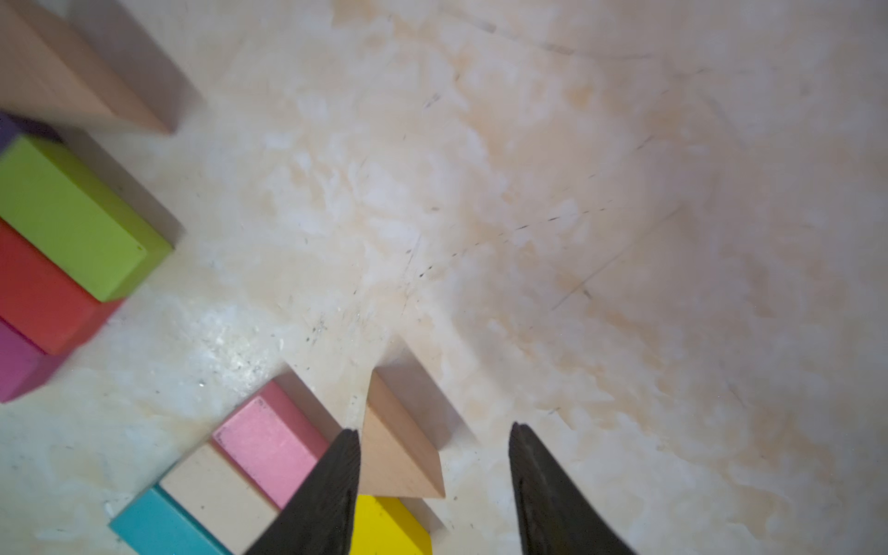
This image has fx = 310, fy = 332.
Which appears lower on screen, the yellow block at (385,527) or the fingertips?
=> The yellow block at (385,527) is lower in the frame.
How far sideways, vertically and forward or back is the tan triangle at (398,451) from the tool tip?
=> The fingertips will meet the tan triangle at (398,451) after a gripper-frame move of 16 millimetres to the left, 41 millimetres down and 26 millimetres forward.
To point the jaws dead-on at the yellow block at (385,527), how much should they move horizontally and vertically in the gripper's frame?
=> The sideways and vertical offset from the gripper's axis to the yellow block at (385,527) is 25 millimetres to the left and 94 millimetres down.
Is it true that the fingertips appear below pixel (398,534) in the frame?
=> No.
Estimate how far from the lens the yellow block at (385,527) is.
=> The depth of the yellow block at (385,527) is 159 millimetres.
